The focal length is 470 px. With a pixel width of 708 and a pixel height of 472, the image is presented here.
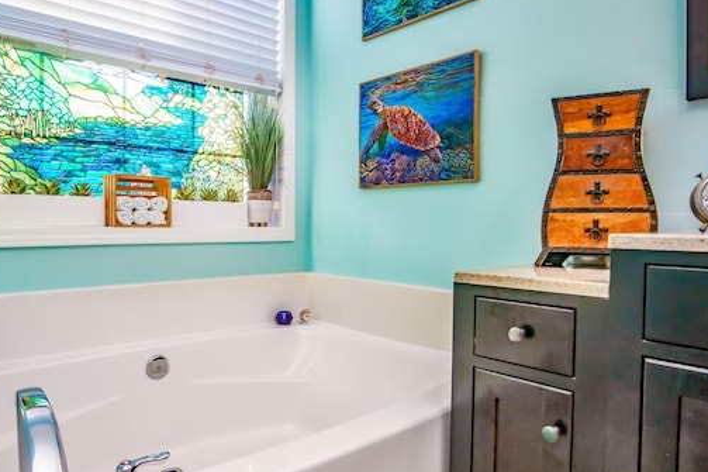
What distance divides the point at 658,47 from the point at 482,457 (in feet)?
3.89

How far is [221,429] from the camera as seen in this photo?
1852 mm

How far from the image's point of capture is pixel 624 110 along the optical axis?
134 cm

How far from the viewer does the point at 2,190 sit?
167 cm

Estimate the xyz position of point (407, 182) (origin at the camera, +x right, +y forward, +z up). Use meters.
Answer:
(0.21, 1.97, 0.22)

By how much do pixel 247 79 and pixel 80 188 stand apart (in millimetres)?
922

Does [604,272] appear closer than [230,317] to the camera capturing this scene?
Yes

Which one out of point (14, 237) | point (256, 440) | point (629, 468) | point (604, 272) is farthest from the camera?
point (256, 440)

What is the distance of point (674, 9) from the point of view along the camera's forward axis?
1331mm

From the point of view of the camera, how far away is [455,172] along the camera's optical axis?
1801mm

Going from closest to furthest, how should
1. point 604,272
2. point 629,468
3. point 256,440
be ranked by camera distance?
point 629,468 < point 604,272 < point 256,440

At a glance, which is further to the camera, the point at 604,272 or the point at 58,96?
the point at 58,96

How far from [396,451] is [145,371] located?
1.06m

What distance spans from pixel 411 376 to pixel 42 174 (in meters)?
1.63

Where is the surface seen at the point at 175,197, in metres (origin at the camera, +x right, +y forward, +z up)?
(-0.82, 2.10, 0.17)

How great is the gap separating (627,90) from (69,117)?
1.97m

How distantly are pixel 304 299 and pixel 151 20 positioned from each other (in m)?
1.45

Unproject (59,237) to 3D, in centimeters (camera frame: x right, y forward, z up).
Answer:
(-109, 167, 0)

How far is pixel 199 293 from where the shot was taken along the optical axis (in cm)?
203

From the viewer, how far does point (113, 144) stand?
196cm

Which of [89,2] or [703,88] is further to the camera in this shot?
[89,2]

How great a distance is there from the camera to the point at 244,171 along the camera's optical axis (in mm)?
2369

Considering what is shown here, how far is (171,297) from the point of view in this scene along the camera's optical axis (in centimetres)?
194
